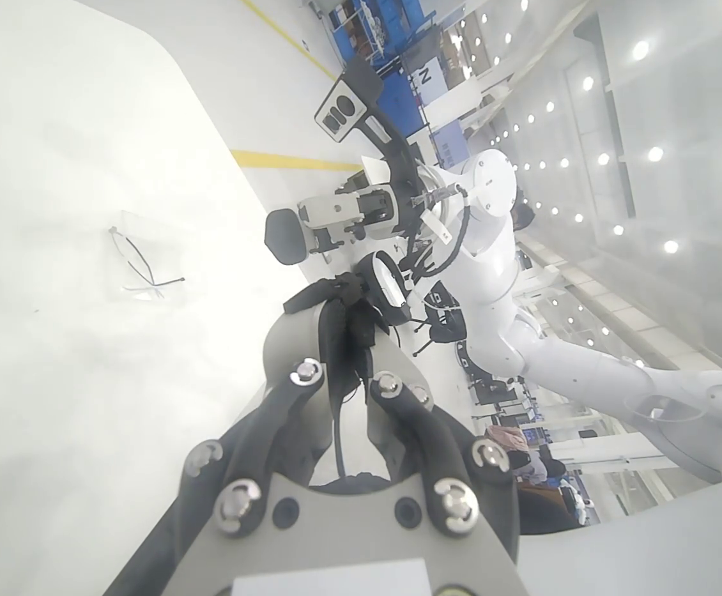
Compared with the point at x=690, y=209, is the point at x=154, y=388 closer to the camera?
Yep.
For this image, determine the depth of the point at x=200, y=495.
0.06 metres.
How far away does the point at x=554, y=63 sit from the point where this was shot?
5.32 metres.
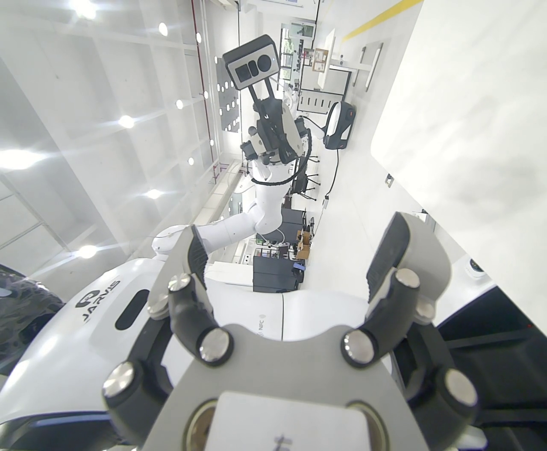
Compared with the point at x=205, y=118, is the point at x=69, y=42 closer to the camera?
Yep.
For this image, determine the depth of the point at x=87, y=92.
3.68 metres.
How far away does the point at x=326, y=86 sit from the point where this was shot?
2.97 metres.
